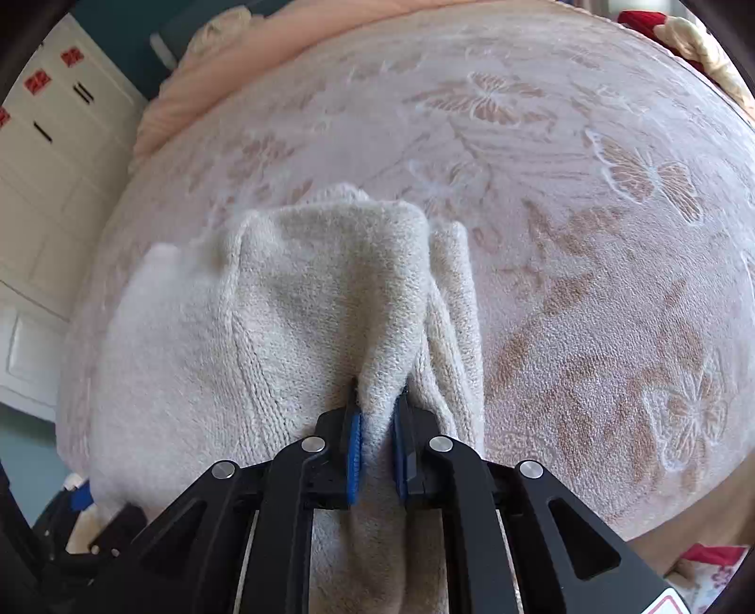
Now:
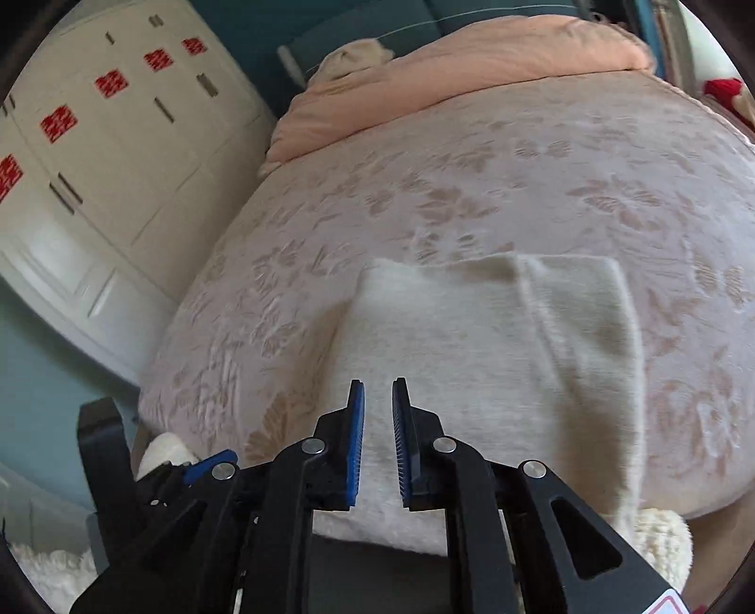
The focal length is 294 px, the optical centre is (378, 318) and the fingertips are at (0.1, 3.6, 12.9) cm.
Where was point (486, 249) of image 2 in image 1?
[280, 195]
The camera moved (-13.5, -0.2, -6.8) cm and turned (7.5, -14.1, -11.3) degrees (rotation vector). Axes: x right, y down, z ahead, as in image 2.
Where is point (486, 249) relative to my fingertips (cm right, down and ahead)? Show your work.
Same point in image 1: (280, 195)
Lens distortion: too large to triangulate
Depth ≈ 32.6 cm
Right of the camera ≈ 12.8 cm
Down from the camera ≈ -8.2 cm
Offset = (right, down, depth) - fingertips = (12.8, -8.2, 32.6) - (0.1, 3.6, 12.9) = (12.7, -11.8, 19.7) cm
If I closed now, would that point be between the fingertips? no
